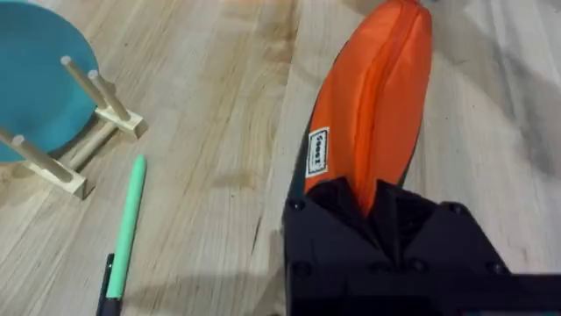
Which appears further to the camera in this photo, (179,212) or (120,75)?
(120,75)

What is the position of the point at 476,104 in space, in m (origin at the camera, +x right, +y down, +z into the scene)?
(0.197, -0.057, 0.317)

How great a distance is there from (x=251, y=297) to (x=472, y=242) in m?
0.161

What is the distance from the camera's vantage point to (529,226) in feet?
0.853

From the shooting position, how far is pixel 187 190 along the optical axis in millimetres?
265

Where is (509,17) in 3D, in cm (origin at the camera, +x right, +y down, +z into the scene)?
(27.5, -17.0, 37.8)

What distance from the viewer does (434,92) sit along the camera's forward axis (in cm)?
32.2

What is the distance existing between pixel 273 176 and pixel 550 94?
0.983 ft

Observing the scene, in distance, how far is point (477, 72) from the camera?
336mm

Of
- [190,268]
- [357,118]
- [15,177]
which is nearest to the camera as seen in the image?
[357,118]

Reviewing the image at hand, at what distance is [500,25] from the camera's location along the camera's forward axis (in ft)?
1.221

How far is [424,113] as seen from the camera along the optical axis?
1.017 ft

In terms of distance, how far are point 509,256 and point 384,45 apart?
190mm

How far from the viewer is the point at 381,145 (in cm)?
20.8

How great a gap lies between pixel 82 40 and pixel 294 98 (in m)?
0.182

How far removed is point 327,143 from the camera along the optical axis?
0.738 feet

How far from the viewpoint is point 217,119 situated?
0.981 ft

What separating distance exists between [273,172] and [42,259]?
0.187 meters

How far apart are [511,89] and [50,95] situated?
0.425m

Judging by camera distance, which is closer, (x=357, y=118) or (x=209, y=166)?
(x=357, y=118)

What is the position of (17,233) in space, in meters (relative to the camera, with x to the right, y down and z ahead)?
(-0.200, 0.055, 0.245)

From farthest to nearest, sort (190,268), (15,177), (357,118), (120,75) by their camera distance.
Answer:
(120,75)
(15,177)
(190,268)
(357,118)

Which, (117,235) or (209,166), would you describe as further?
(209,166)
